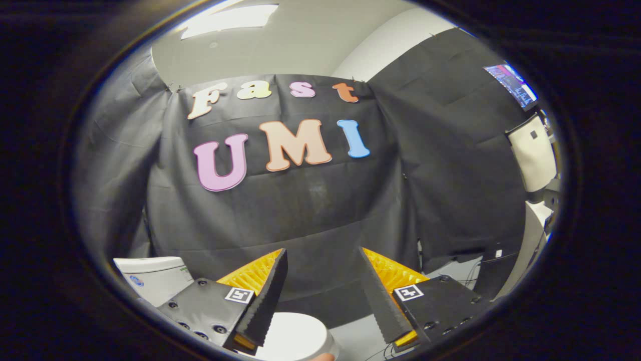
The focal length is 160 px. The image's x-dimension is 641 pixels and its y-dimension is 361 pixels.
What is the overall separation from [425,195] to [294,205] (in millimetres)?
812

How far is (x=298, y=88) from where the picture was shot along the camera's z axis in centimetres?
90.5

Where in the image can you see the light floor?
(450,271)

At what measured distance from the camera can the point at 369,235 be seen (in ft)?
2.589

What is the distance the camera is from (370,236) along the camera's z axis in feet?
2.585

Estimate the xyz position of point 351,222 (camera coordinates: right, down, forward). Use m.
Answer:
(0.131, 0.200, 0.788)

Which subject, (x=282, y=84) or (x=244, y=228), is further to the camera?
(x=282, y=84)

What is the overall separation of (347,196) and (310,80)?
100.6 centimetres

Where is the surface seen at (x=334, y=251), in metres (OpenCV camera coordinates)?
(0.044, 0.342, 0.707)

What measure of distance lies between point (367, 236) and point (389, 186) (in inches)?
14.75

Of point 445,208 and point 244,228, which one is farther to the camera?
point 445,208

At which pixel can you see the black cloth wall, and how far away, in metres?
(311,211), 0.731 metres

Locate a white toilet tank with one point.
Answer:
(152, 279)

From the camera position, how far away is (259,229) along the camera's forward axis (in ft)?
2.088

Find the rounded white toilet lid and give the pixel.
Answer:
(295, 336)

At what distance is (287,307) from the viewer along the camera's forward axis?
537 mm

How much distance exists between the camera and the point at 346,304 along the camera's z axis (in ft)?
2.045

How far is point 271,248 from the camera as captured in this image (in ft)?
2.052

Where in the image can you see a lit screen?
(516, 85)

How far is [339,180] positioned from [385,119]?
2.556 feet

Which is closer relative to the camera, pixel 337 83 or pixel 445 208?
pixel 445 208

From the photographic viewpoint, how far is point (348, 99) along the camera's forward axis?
1054 mm
